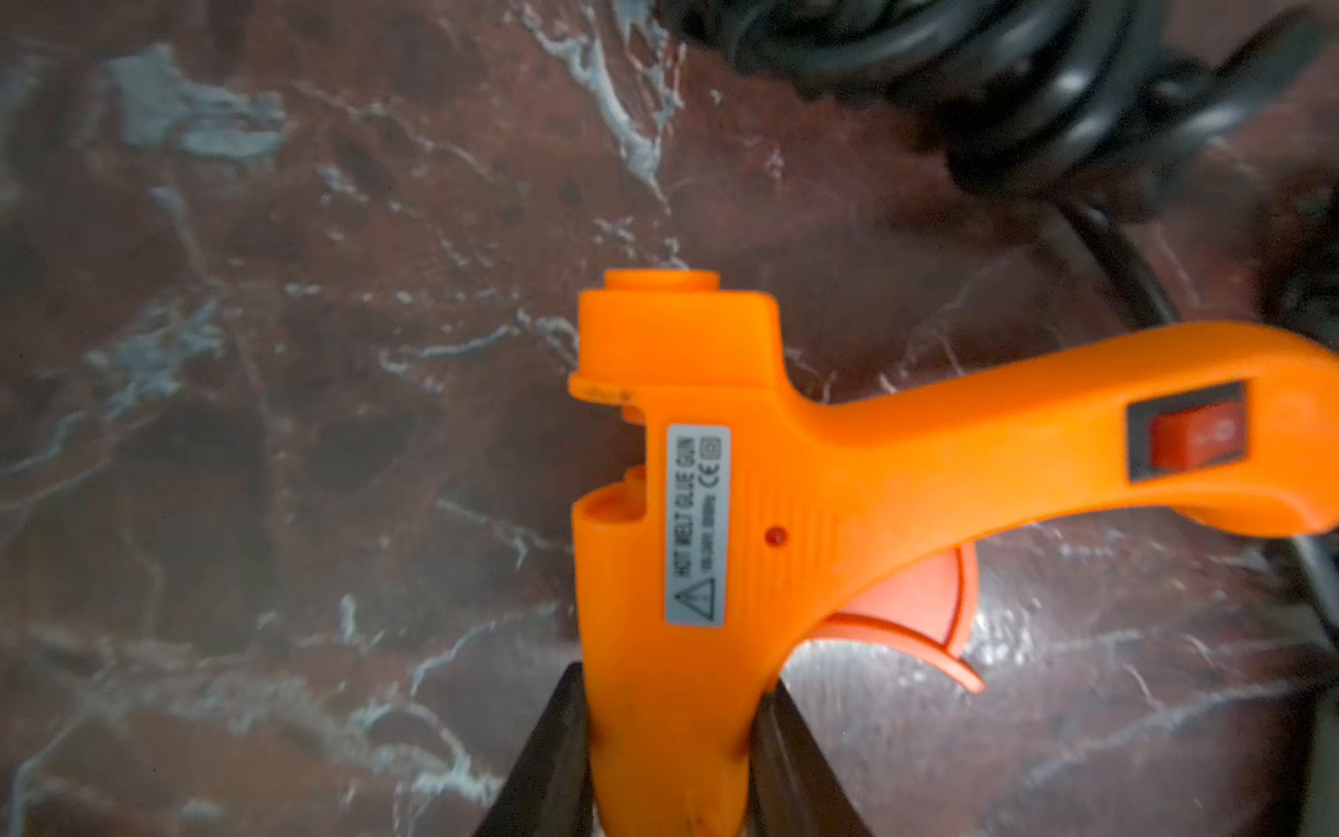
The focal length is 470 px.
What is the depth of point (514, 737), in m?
0.113
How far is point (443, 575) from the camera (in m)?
0.105
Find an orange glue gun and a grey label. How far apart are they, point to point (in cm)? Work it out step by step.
Orange glue gun: at (797, 521), depth ≈ 6.6 cm
Grey label: at (699, 443), depth ≈ 6.5 cm
Difference in the image plane ≈ 1.7 cm
Depth difference = 6.6 - 6.5 = 0.1 cm
Distance = √(difference in the image plane² + depth difference²) = √(1.7² + 0.1²) = 1.7 cm
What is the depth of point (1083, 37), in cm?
6.2
